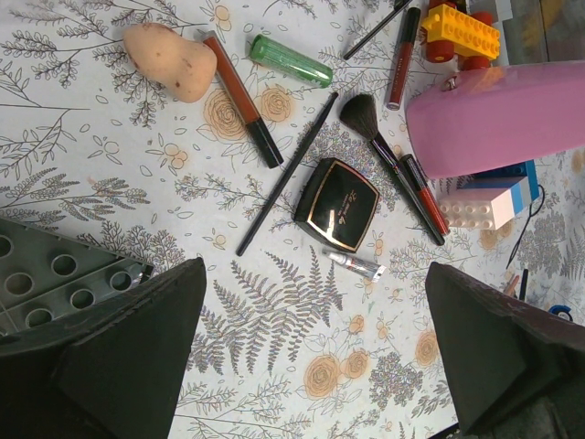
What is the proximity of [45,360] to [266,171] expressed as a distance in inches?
10.00

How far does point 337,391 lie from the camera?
1.188 ft

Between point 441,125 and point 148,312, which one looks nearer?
point 148,312

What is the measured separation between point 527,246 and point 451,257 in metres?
0.182

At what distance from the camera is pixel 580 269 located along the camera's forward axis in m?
0.646

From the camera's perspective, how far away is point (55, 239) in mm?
233

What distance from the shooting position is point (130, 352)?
0.307ft

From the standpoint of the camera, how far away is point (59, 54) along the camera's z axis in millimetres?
238

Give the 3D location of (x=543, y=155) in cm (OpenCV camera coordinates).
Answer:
(21.8, -5.6, 32.4)

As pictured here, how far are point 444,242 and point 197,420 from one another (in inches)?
11.66

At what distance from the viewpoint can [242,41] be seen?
0.976ft

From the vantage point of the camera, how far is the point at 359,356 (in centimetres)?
37.5

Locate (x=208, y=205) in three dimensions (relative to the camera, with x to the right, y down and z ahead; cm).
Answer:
(-6.0, -1.0, 28.9)

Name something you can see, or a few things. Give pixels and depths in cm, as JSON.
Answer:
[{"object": "thin brush", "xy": [287, 174], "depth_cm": 31.9}, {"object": "peach sponge", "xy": [170, 59], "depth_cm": 23.9}, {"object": "reddish pencil", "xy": [241, 96], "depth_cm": 28.6}, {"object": "small silver tube", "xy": [355, 264], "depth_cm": 35.2}, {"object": "fluffy-headed brush", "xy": [389, 160], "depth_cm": 36.7}, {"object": "green tube", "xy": [291, 60], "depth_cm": 30.0}]

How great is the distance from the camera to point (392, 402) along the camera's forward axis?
1.321 feet

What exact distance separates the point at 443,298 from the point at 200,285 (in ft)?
0.283

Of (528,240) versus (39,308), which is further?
(528,240)
